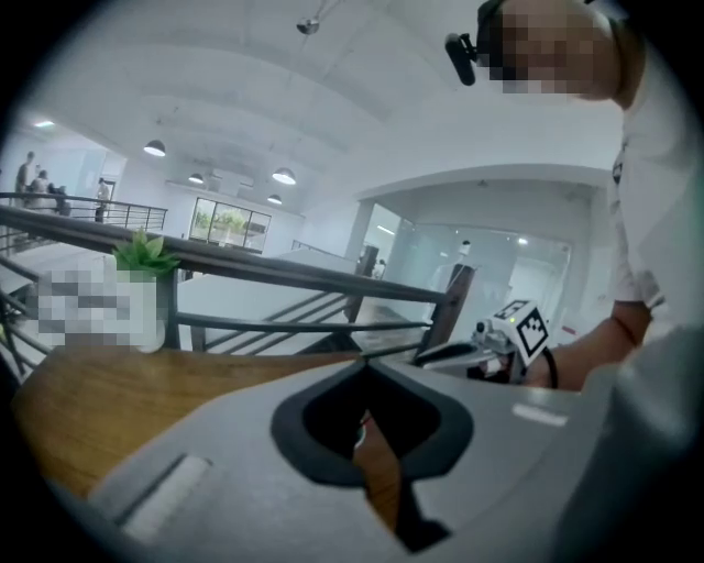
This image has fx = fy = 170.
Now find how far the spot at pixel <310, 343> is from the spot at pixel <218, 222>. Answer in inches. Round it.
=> about 265 in
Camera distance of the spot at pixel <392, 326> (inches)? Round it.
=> about 38 in
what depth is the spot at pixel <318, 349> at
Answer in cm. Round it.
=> about 226 cm
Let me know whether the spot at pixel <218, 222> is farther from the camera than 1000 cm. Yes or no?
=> no
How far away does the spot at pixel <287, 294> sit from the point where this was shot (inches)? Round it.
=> about 81 in
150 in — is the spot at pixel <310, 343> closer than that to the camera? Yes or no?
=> yes
